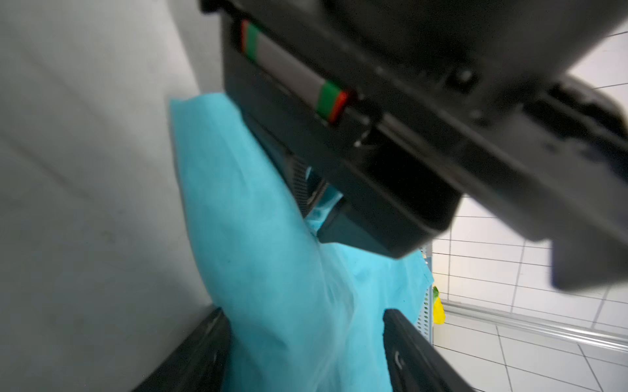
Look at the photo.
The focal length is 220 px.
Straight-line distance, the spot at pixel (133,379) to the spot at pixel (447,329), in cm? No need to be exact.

About 90cm.

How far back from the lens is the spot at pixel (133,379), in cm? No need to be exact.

About 7cm.

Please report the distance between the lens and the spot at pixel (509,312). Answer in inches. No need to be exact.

About 26in.

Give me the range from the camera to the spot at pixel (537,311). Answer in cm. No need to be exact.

About 61cm.

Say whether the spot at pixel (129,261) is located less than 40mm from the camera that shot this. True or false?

False.

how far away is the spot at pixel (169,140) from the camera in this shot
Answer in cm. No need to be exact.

About 7cm.

